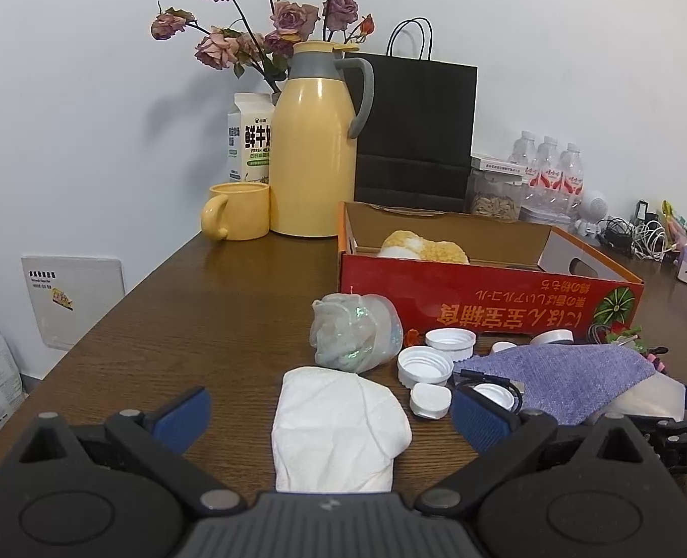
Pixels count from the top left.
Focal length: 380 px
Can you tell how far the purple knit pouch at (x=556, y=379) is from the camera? 235 mm.
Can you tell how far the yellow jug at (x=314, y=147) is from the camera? 529 mm.
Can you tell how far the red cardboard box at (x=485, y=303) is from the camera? 312 mm.
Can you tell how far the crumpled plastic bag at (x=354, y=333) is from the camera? 244 mm.
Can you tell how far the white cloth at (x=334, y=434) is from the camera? 199 mm.
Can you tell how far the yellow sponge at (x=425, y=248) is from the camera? 396 mm.
